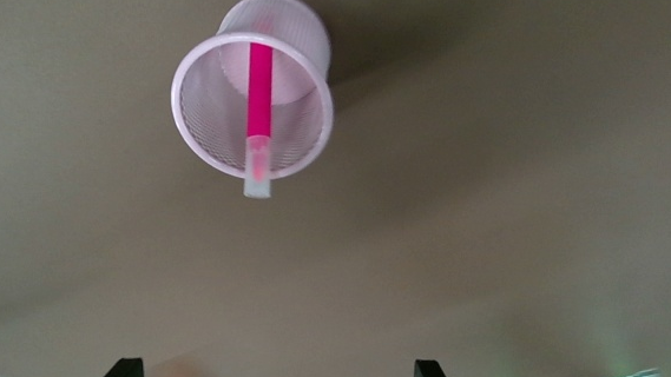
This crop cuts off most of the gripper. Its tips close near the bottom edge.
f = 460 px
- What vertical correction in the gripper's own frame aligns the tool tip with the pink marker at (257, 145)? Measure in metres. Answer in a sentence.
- The up/down offset of the pink marker at (257, 145) from the tool axis, in the end effector's frame, is 0.083 metres up.
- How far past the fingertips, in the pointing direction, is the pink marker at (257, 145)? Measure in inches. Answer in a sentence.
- The fingertips would come level with the pink marker at (257, 145) after a forward move of 4.1 inches.
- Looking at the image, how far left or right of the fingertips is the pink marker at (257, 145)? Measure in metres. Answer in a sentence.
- The left-right offset of the pink marker at (257, 145) with respect to the end effector is 0.020 metres to the left.
